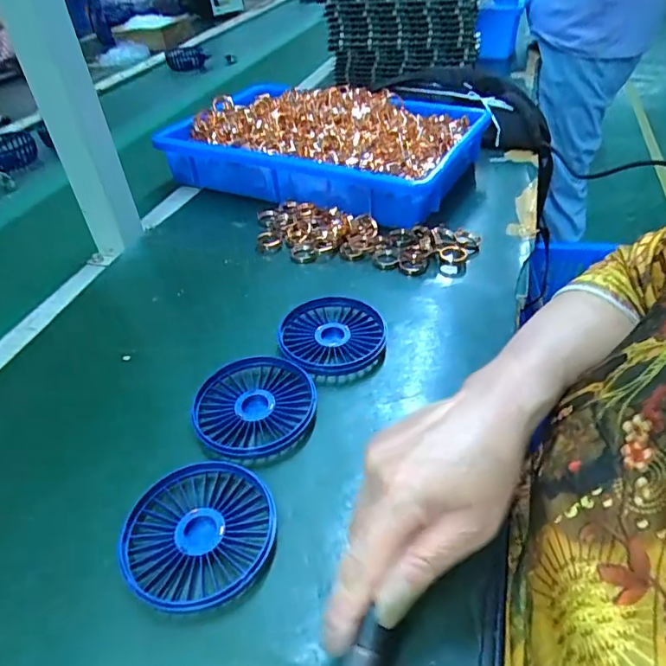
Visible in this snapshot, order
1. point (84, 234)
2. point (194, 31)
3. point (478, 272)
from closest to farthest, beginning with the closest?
point (478, 272) < point (84, 234) < point (194, 31)

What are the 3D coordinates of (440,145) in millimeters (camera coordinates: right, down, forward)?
(125, -217, 592)

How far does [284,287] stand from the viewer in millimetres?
480

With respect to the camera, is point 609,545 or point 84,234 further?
point 84,234

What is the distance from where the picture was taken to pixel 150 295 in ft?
1.557

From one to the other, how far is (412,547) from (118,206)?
45.0 centimetres

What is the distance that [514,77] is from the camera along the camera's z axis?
1000mm

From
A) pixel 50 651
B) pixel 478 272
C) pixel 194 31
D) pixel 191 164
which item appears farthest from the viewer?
pixel 194 31

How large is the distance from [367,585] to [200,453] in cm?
15.5

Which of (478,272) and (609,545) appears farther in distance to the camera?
(478,272)

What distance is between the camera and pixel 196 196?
626mm

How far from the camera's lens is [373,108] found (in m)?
0.642

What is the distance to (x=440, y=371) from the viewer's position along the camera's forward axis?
39.9 cm

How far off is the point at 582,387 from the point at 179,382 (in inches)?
11.33

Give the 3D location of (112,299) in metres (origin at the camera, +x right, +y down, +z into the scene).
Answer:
(-0.200, -0.030, 0.464)

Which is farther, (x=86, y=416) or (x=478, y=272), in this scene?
(x=478, y=272)

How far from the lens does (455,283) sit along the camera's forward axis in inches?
19.01

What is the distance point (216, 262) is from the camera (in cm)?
51.4

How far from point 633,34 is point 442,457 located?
3.772ft

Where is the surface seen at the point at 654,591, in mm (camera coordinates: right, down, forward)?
(115, 92, 182)

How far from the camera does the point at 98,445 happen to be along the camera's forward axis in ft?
1.172

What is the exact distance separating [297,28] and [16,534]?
153.1 cm
